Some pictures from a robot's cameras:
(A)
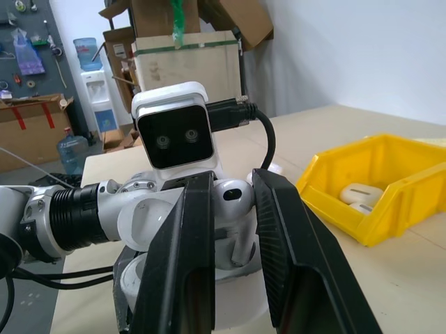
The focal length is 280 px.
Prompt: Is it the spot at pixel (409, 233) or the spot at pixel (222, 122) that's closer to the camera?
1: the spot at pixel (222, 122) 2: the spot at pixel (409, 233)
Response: 1: the spot at pixel (222, 122)

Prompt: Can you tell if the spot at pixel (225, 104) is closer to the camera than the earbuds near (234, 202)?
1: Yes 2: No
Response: 2: No

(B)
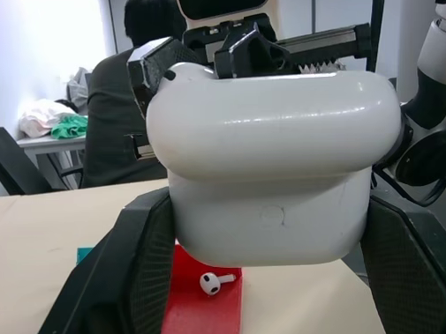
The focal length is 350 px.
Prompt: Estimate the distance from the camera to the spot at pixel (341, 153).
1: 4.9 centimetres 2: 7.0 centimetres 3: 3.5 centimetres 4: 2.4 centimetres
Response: 2: 7.0 centimetres

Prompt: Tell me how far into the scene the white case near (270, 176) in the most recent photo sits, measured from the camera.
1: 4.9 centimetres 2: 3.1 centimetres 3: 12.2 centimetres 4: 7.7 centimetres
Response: 4: 7.7 centimetres

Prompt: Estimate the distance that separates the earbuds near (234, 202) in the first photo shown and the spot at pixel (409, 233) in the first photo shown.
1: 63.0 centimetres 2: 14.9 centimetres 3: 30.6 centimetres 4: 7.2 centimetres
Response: 3: 30.6 centimetres

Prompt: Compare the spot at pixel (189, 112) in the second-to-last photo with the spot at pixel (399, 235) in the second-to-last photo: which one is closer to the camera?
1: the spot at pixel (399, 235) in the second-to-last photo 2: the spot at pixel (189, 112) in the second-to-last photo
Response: 2: the spot at pixel (189, 112) in the second-to-last photo

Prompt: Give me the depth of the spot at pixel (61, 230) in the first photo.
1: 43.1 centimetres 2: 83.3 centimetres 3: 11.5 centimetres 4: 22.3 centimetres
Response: 4: 22.3 centimetres

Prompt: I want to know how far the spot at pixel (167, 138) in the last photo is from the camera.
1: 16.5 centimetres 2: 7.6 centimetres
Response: 2: 7.6 centimetres

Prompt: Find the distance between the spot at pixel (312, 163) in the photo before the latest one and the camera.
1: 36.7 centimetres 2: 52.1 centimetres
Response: 1: 36.7 centimetres

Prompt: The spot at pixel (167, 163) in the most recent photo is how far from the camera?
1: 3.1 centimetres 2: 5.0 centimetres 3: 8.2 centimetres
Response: 3: 8.2 centimetres

